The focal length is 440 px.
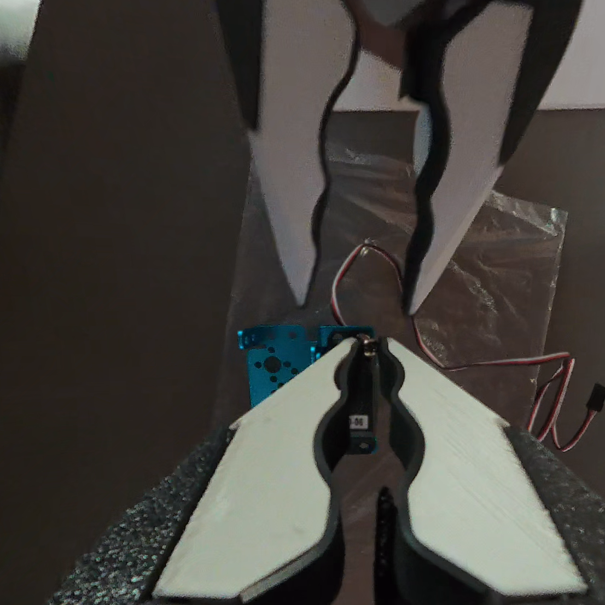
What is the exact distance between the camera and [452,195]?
152 mm

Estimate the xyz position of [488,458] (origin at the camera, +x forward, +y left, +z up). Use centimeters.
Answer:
(7.7, -3.7, -3.1)

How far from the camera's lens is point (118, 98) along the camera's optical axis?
0.230m

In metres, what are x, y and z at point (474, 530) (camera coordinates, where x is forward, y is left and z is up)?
(0.062, -0.028, -0.037)

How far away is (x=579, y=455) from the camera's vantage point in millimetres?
233

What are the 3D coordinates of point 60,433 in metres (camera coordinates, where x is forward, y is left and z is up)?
(0.211, 0.105, -0.063)

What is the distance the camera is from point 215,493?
0.078 m

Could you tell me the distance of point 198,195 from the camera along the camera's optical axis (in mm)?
229

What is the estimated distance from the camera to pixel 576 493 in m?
0.066

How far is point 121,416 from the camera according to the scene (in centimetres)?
21.4

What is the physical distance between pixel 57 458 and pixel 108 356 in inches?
2.00

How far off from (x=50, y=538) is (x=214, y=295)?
13.3cm

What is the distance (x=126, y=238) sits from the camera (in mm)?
223

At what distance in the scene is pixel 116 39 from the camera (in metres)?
0.233
